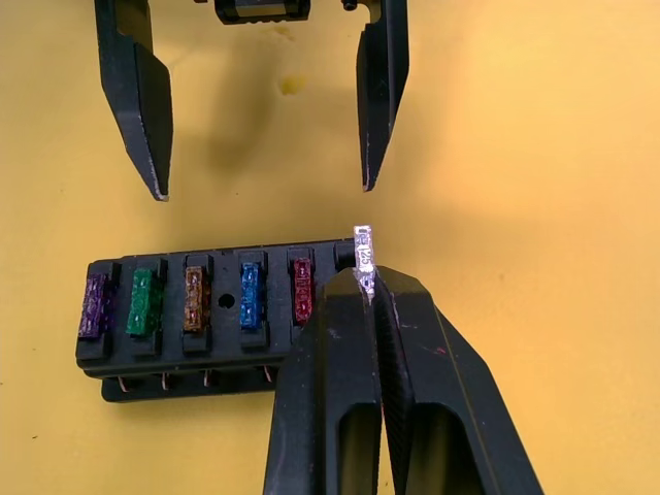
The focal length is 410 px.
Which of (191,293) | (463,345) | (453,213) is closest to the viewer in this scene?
(463,345)

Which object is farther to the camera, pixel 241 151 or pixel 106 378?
pixel 241 151

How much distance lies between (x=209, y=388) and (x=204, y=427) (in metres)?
0.02

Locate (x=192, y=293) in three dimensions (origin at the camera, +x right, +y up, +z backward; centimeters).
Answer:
(-4.0, -1.5, -11.6)

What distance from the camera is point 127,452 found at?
5.09 inches

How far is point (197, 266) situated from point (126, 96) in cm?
5.9

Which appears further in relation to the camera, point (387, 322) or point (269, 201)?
point (269, 201)

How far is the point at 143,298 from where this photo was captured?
116mm

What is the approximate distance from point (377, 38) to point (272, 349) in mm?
102

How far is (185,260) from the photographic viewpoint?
0.404ft

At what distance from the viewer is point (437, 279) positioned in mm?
150

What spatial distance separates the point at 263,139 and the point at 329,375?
131 millimetres

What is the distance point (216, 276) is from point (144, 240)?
0.164 ft

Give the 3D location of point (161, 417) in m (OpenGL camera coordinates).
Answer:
(-0.056, -0.058, -0.134)

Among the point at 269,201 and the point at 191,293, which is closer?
the point at 191,293

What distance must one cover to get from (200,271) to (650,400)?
0.15m

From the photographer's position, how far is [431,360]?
65 millimetres

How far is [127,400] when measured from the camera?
128 mm

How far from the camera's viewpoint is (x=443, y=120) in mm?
174

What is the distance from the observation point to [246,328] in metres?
0.11

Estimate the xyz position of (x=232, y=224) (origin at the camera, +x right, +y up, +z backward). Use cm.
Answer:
(-3.8, 0.7, -15.8)

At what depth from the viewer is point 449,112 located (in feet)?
0.57

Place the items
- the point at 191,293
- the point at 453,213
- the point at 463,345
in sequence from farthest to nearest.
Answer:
the point at 453,213 > the point at 191,293 > the point at 463,345
